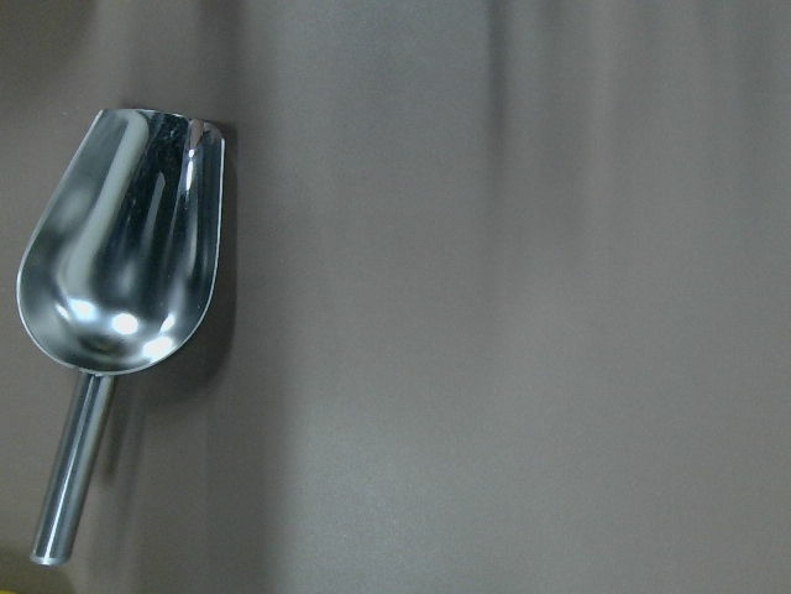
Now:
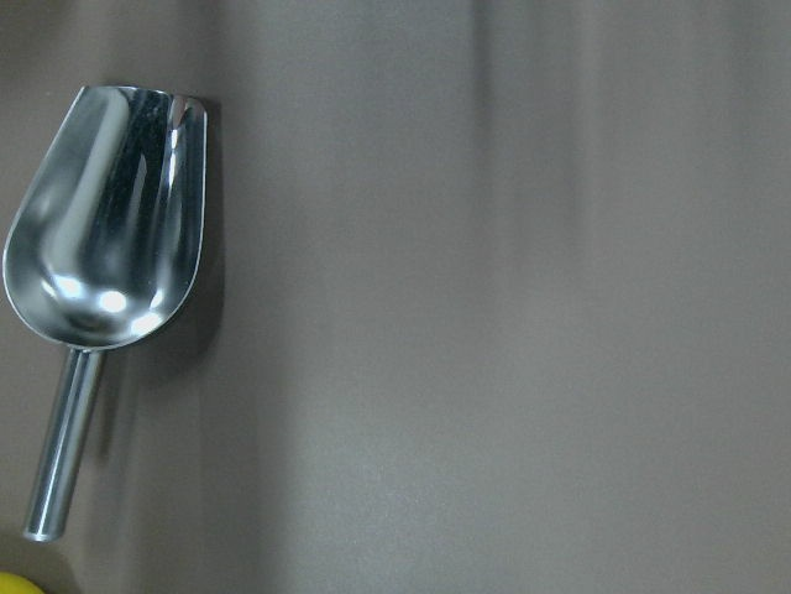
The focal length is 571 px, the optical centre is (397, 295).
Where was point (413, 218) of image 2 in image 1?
[426, 245]
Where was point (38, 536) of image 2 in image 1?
[45, 560]
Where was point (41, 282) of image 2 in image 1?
[54, 304]
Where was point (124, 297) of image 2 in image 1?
[136, 319]
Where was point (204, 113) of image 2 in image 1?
[222, 139]
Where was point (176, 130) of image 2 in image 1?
[193, 153]
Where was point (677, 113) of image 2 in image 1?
[689, 147]
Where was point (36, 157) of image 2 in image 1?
[51, 176]
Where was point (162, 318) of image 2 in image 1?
[174, 342]
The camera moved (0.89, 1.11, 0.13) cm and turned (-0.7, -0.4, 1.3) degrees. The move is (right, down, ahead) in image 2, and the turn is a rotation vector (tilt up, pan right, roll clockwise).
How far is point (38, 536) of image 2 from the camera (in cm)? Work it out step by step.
Match in image 1: (45, 560)
Lens distortion: small
With the camera's turn undone = (45, 560) rotated by (0.7, 0.4, -1.3) degrees = (58, 558)
Parallax in y = 558 - 536 = 22 px
Pixels from centre = 558 - 295 = 263 px
Depth = (focal length · move down - pixels from centre · move ahead) / parallax = (571 · 1.11 - 263 · 0.13) / 22 = (633.81 - 34.19) / 22 = 599.62 / 22 = 27.3 cm
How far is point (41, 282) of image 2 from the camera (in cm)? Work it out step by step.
Match in image 1: (54, 304)
Lens distortion: small
With the camera's turn undone = (54, 304) rotated by (0.7, 0.4, -1.3) degrees = (60, 305)
Parallax in y = 305 - 282 = 23 px
Pixels from centre = 305 - 295 = 10 px
Depth = (focal length · move down - pixels from centre · move ahead) / parallax = (571 · 1.11 - 10 · 0.13) / 23 = (633.81 - 1.3) / 23 = 632.51 / 23 = 27.5 cm
